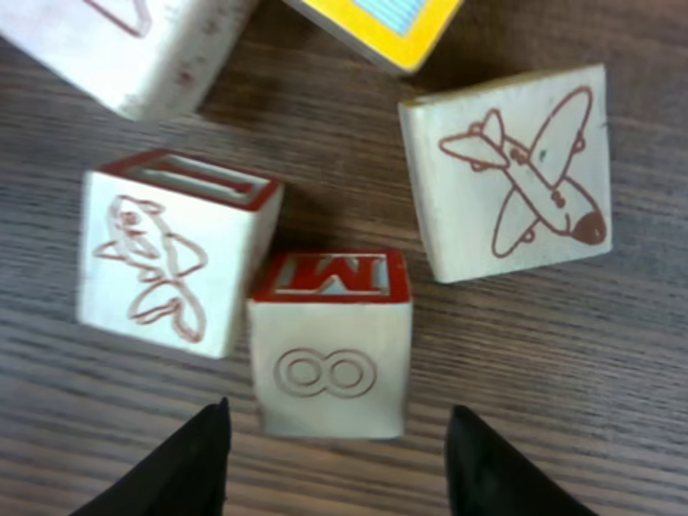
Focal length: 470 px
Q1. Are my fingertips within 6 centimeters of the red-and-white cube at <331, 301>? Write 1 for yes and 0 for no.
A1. 1

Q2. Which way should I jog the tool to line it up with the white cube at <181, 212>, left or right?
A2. left

